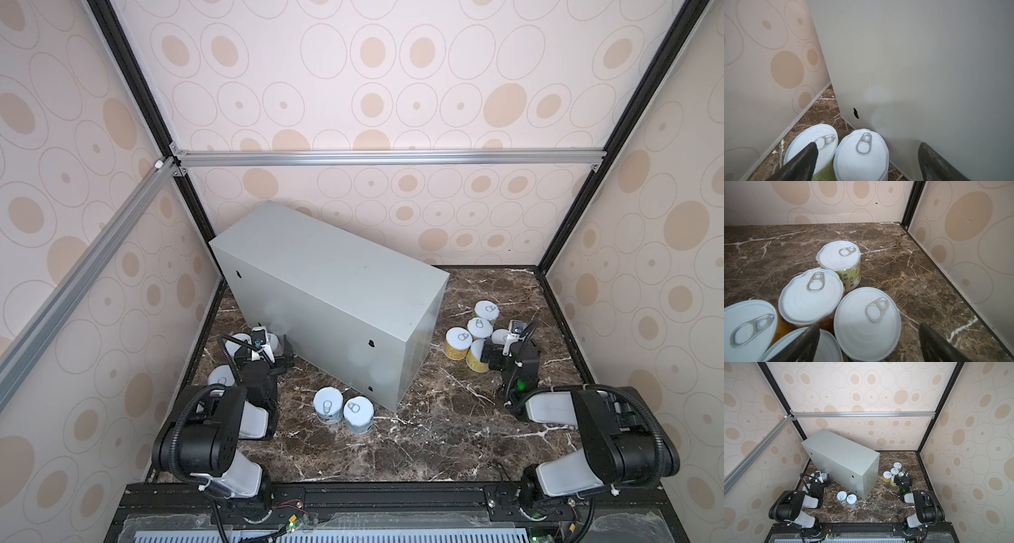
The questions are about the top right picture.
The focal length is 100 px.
- Determine how far the end effector tips are from the green-labelled can at (804,140). Answer in a sentence.
- The green-labelled can at (804,140) is located 12.5 cm from the end effector's fingertips.
- L/R offset to the pink-labelled can at (862,158) from the tips? Answer in a sentence.
- Laterally, the pink-labelled can at (862,158) lies away from the gripper tips by 0.7 cm to the left.
- what's the forward distance to the pink-labelled can at (862,158) from the fingertips along the gripper's pointing direction
Answer in a sentence.
- To be level with the pink-labelled can at (862,158), the gripper must still advance 2.2 cm.
- Compute the up-down displacement of the pink-labelled can at (862,158) from the gripper's pointing axis in the end effector's frame. Answer in a sentence.
- In the eye-in-hand camera, the up/down gap between the gripper's aim and the pink-labelled can at (862,158) is 5.0 cm down.
